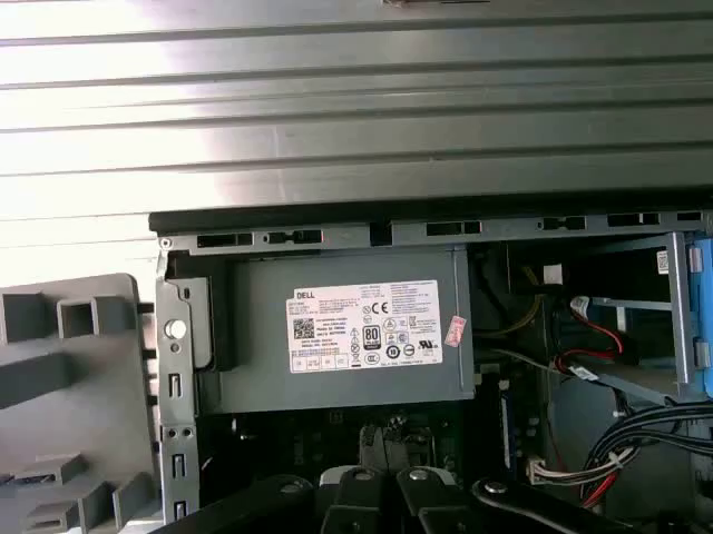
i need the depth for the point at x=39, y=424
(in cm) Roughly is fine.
approximately 37 cm

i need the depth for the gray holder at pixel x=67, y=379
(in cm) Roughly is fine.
approximately 37 cm

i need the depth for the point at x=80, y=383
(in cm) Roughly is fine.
approximately 37 cm

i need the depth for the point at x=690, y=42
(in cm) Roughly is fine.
approximately 39 cm

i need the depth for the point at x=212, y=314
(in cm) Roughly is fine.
approximately 21 cm

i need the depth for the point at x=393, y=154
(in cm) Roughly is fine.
approximately 38 cm

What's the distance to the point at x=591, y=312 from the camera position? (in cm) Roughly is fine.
approximately 31 cm

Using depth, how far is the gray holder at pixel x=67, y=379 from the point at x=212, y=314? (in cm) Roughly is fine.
approximately 24 cm

